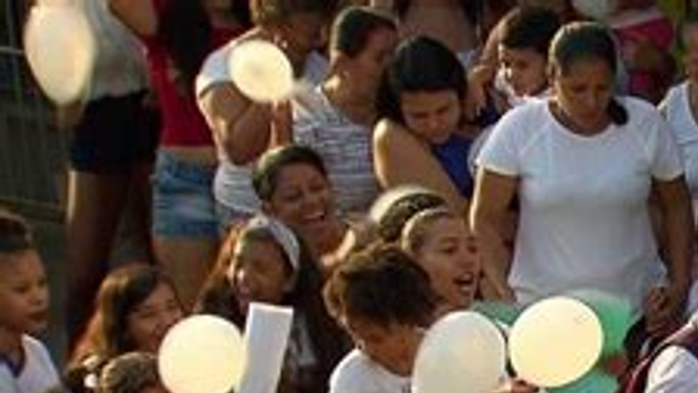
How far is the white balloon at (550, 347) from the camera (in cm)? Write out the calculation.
Edge pixels: (507, 341), (604, 341)
Real span ≈ 20.1 cm
Span in the image = 604 − 507 = 97 px
Focal length ≈ 6030 px
Distance from the camera = focal length × real span / span in the image = 6030 × 20.1 / 97 = 1249.5 cm
